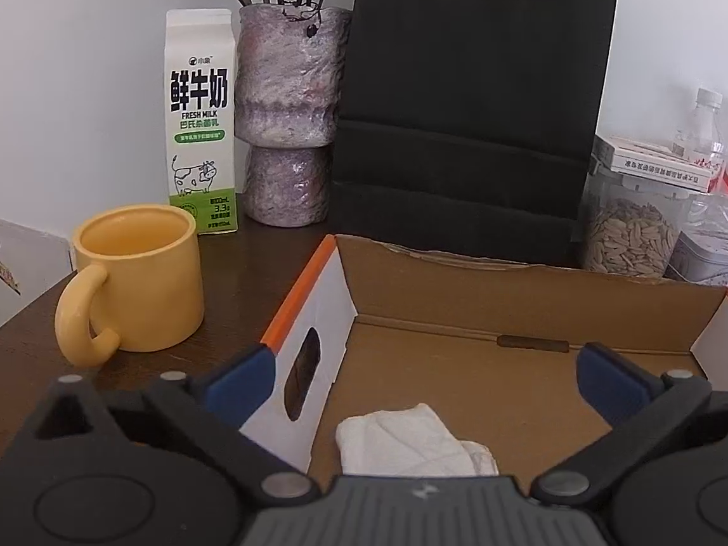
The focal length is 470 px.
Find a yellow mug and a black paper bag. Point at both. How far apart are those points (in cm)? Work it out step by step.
Yellow mug: at (138, 288), depth: about 26.6 cm
Black paper bag: at (477, 56), depth: about 43.3 cm
Gap across the image: about 31.2 cm
Depth gap = 43.3 - 26.6 = 16.7 cm
Distance = sqrt(gap across the image^2 + depth gap^2) = sqrt(31.2^2 + 16.7^2) = 35.4 cm
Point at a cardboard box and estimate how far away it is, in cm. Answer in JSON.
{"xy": [378, 326], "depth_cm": 35.9}
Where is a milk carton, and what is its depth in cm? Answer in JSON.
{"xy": [198, 37], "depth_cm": 39.9}
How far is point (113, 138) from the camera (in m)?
0.616
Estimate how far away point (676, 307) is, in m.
0.344
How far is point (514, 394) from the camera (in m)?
0.306
